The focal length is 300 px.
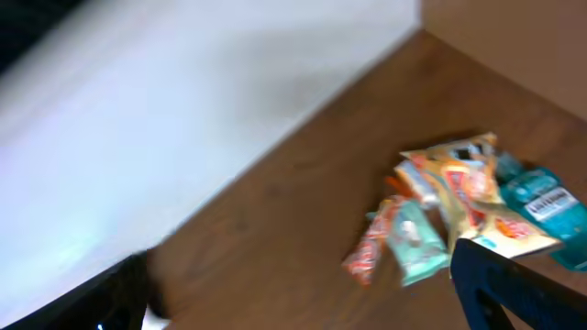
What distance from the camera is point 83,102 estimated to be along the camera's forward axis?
0.36 metres

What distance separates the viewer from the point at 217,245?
61.2 cm

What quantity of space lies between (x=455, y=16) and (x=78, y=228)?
0.74m

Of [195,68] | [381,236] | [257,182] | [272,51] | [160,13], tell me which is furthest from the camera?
[257,182]

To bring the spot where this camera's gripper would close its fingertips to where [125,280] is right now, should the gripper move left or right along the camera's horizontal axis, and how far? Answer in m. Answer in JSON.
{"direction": "left", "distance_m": 0.047}

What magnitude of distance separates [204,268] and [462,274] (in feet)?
1.95

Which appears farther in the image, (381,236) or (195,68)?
(381,236)

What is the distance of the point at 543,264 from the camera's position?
0.40 meters

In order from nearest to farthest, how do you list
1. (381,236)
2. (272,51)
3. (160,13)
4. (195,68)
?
(160,13)
(195,68)
(272,51)
(381,236)

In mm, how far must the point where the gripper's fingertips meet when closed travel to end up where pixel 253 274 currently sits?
502

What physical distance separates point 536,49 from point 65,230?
78.9 centimetres

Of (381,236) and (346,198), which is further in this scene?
(346,198)

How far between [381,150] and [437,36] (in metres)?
0.27

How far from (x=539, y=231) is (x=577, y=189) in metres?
0.11

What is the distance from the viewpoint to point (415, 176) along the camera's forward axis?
48.2 centimetres

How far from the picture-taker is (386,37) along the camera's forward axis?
0.55 meters

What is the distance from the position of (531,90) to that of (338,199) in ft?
1.27

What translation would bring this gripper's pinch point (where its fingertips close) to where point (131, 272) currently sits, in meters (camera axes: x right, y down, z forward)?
(-0.047, -0.003, -0.008)

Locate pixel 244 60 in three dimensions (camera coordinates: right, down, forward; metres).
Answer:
(-0.066, -0.147, 0.424)

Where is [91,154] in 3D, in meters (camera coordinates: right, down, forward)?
(-0.275, -0.013, 0.407)

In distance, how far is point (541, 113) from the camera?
496 mm

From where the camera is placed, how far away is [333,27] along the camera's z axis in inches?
18.16

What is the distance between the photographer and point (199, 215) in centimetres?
65.6

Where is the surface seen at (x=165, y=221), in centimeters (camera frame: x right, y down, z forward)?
(-24.6, 11.3, 58.3)

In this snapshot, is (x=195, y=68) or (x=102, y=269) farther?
(x=102, y=269)

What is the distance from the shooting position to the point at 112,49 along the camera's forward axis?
13.25 inches

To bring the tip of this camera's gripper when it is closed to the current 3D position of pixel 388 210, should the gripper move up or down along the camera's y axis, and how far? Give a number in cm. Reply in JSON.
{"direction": "down", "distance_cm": 4.3}
